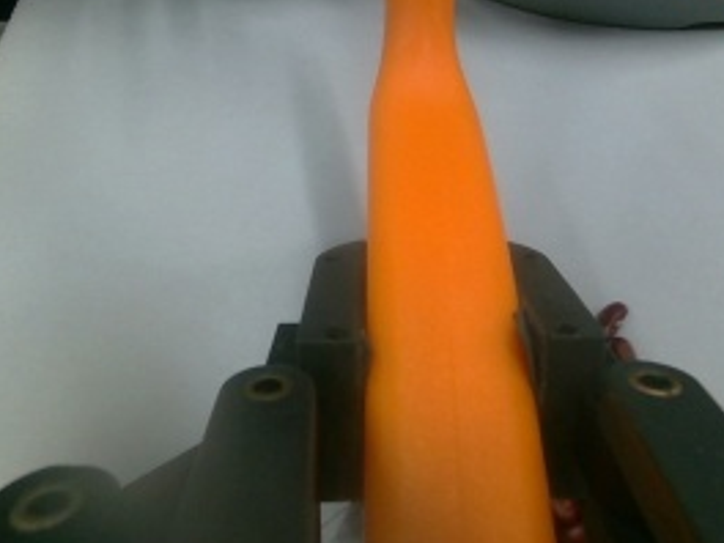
- the spot at (612, 69) distance to camera: 23.1 cm
- greater camera distance (the spot at (143, 330), the spot at (580, 119)): the spot at (580, 119)
- distance the spot at (580, 119) to the spot at (473, 481): 17.9 cm
- the spot at (226, 12) z distance from camera: 27.2 cm
- the spot at (678, 292) distance to camera: 16.5 cm
